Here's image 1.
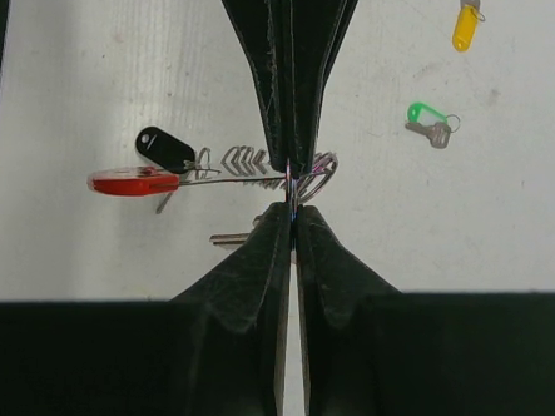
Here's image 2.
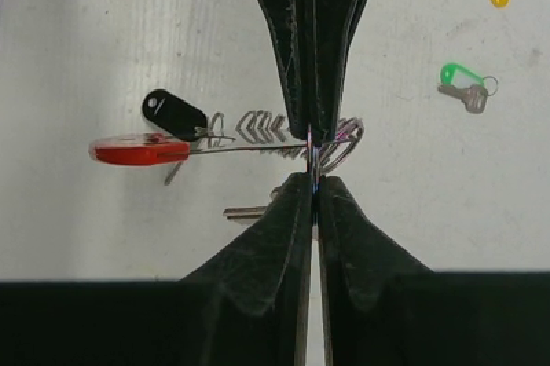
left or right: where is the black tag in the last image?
Left.

